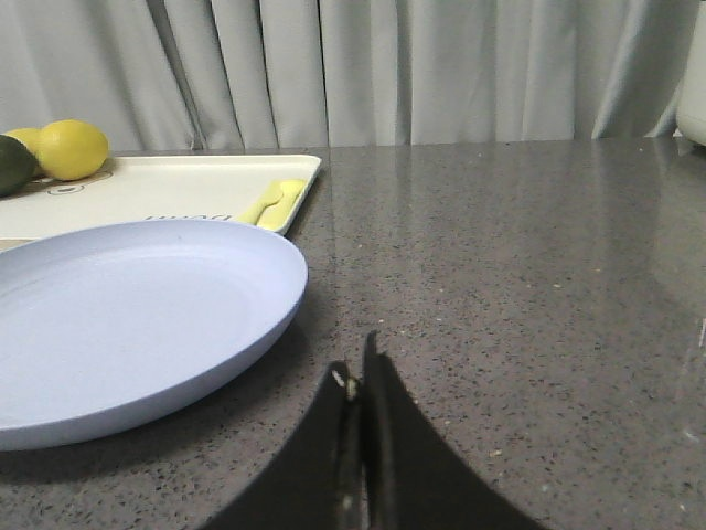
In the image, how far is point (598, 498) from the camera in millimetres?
199

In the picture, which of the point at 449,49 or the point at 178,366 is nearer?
the point at 178,366

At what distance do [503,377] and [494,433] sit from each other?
0.04 meters

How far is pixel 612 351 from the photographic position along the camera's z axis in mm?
280

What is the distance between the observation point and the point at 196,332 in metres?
0.31

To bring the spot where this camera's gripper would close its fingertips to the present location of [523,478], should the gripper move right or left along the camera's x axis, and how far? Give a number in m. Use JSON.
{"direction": "right", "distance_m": 0.063}

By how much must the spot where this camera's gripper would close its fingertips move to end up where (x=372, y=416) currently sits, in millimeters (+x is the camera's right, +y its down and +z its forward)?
(1, -5, -28)

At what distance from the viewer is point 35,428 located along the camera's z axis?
0.662ft

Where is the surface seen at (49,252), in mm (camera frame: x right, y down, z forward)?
(-208, 0, 380)

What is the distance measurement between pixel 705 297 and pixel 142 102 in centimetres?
69.6

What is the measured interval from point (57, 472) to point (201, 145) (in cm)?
60.8

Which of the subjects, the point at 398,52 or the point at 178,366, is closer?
the point at 178,366

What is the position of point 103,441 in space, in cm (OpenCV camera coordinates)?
(-10.7, 8.2, 23.8)

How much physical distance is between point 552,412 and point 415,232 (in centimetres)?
22.4

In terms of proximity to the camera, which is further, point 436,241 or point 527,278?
point 436,241

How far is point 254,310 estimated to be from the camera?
12.76 inches

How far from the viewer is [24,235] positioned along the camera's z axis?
47.7 centimetres

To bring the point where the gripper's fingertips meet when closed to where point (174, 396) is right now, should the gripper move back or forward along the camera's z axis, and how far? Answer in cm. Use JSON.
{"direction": "forward", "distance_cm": 10.6}

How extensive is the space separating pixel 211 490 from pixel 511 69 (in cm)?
63.7

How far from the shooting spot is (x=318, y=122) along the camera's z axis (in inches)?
29.44

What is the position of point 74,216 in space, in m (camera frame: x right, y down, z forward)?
(-0.259, -0.033, 0.515)

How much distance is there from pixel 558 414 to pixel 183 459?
0.16 metres

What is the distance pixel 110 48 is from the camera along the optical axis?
2.380ft

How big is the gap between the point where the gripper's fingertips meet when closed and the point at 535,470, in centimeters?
12.9

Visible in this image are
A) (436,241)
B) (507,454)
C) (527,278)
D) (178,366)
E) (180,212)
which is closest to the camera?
(507,454)

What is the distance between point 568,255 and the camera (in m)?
0.39

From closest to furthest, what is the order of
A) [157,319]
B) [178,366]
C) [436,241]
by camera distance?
[178,366] → [157,319] → [436,241]
